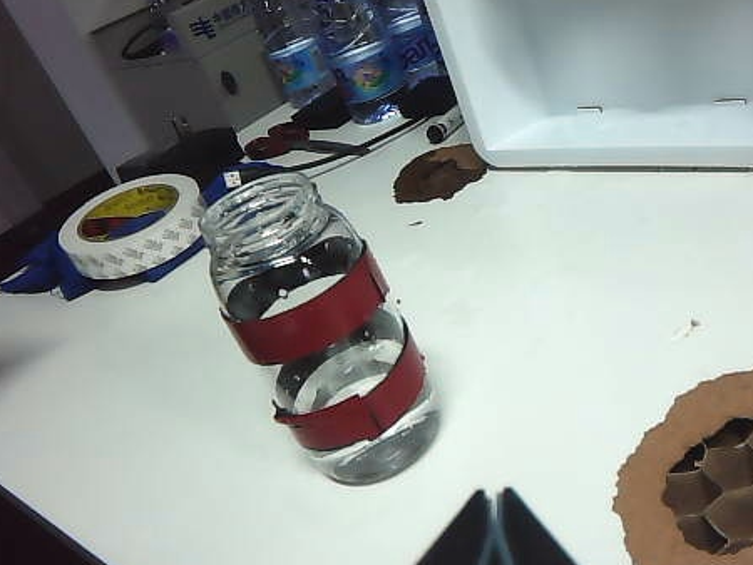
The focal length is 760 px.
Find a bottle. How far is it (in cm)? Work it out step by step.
Location: (357, 44)
Edge pixels: (322, 42), (381, 18)
Size in the image = sqrt((381 - 322)^2 + (42 - 18)^2) = 64 px
True size: about 6.0 cm
Distance = focal length * true size / size in the image = 760 * 6.0 / 64 = 71.2 cm
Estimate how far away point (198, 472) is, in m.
0.381
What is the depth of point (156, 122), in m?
2.198
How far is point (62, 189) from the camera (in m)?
3.864
